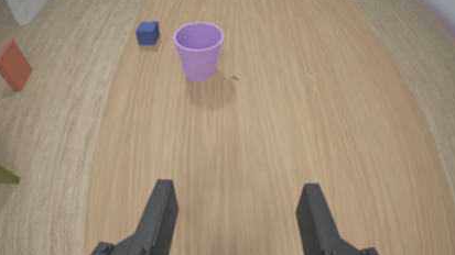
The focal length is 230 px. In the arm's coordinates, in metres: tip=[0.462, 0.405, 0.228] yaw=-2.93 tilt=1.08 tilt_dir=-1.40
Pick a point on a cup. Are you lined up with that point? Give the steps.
Cup: at (198, 59)
Where the gripper would land if it went straight down: (222, 234)
Gap right in the image ≈ -0.056 m
Gap up in the image ≈ 0.264 m
Image right, in the arm's axes = (cos(yaw), sin(yaw)) = (cos(-2.93), sin(-2.93)) = (-0.978, -0.210)
Image up, in the arm's axes = (-sin(yaw), cos(yaw)) = (0.210, -0.978)
Move = gap right × image right + gap up × image up = -0.056 × (-0.978, -0.210) + 0.264 × (0.210, -0.978) = (0.110, -0.246) m
Target = tip + move = (0.462, 0.405) + (0.110, -0.246) = (0.572, 0.159) m
Distance to move = √(0.110² + (-0.246)²) = 0.269 m
Lined up (within 0.02 m)? 0.269 ≥ 0.02, so no
